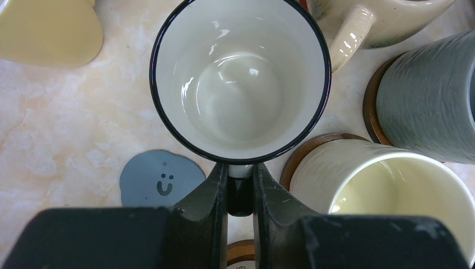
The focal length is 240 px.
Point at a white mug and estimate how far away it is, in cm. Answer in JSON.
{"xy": [240, 61], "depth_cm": 14.9}
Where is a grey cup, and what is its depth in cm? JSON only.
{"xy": [426, 91], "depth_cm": 16.3}
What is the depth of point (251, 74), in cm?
15.0
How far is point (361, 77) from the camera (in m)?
0.231
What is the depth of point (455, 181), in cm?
13.7
